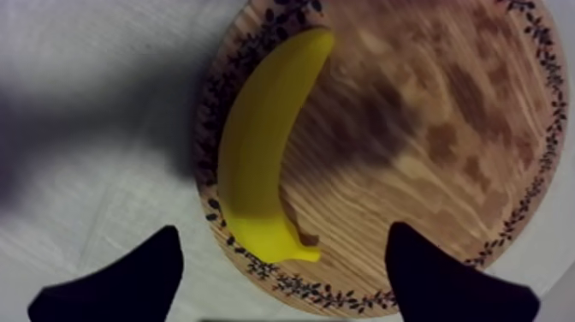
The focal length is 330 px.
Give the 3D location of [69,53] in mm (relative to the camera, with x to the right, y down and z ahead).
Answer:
(-134, -64, 156)

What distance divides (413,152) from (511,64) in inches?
3.99

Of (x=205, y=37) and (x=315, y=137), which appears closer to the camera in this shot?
(x=205, y=37)

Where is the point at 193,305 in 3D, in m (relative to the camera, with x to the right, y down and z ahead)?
(-0.085, 0.119, 0.249)

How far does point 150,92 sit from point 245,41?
62 mm

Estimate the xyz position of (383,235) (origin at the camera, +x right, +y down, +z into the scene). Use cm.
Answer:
(6.5, 5.5, 23.9)

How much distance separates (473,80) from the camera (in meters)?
0.200

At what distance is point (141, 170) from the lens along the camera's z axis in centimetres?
19.4

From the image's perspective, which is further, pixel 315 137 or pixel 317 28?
pixel 315 137

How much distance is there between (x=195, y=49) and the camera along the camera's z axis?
16.9 centimetres

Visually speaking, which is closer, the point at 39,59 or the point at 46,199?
the point at 39,59

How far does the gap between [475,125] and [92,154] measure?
0.262 metres

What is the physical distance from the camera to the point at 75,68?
0.160 m

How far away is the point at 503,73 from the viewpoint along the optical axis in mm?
200

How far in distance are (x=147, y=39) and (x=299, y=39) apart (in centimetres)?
8.5

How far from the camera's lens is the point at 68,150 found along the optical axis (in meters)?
0.180

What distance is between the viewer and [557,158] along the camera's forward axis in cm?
23.4

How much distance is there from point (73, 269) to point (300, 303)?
0.190m

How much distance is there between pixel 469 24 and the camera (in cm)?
18.2

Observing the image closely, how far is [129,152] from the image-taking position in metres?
0.187

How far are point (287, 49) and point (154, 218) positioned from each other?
142 mm
